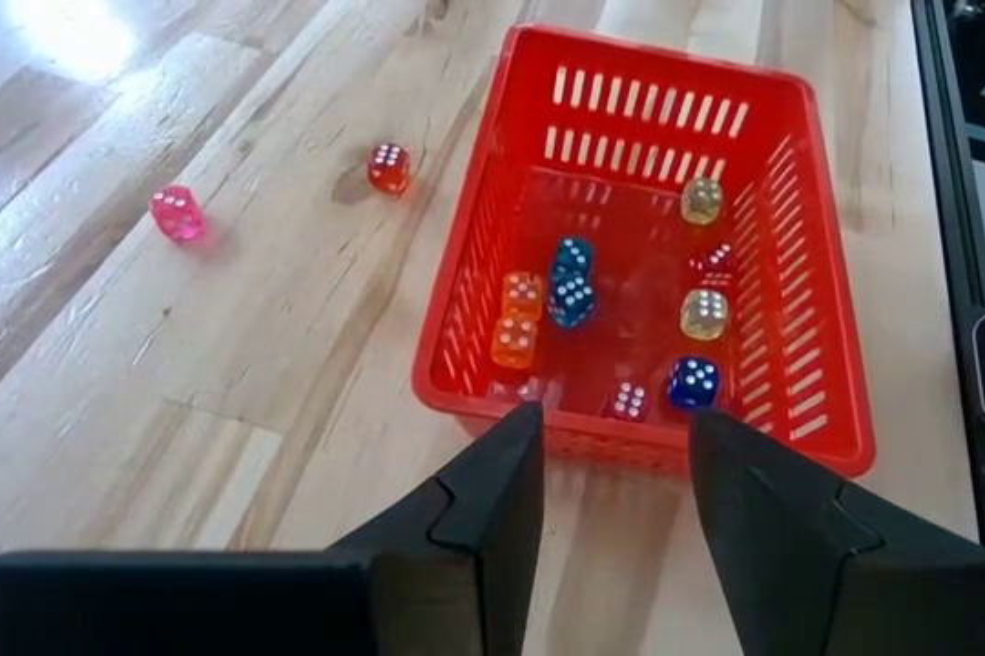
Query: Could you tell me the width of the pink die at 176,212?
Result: 0.016 m.
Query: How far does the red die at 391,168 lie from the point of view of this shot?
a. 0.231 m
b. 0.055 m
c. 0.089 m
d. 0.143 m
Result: a
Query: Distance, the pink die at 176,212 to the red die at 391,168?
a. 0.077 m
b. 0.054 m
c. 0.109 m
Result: a
